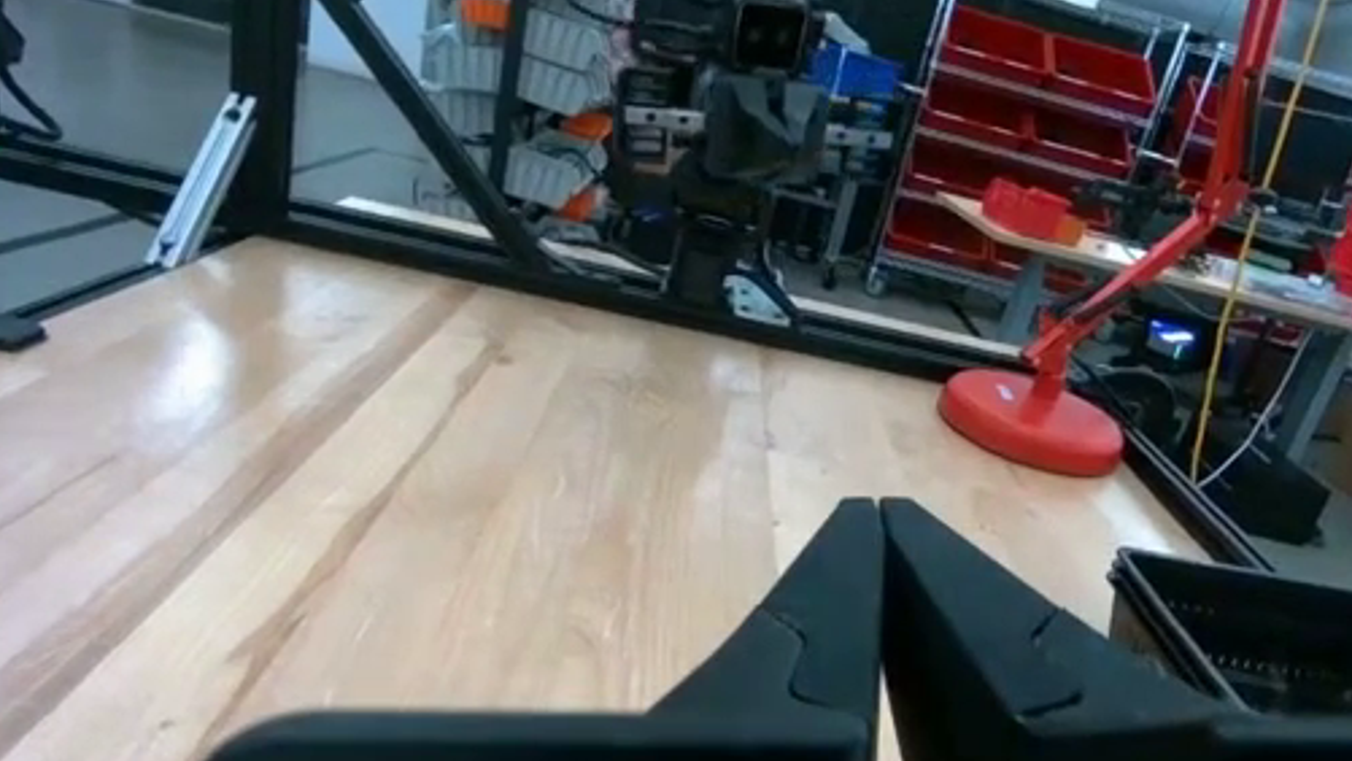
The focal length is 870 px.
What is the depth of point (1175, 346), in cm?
361.8
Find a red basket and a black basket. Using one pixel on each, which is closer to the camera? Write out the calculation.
Red basket: at (997, 44), depth ≈ 437.2 cm
Black basket: at (1285, 646), depth ≈ 41.4 cm
Depths: 41.4 < 437.2
Answer: black basket
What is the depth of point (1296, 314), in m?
2.555
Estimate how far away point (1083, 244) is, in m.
2.688
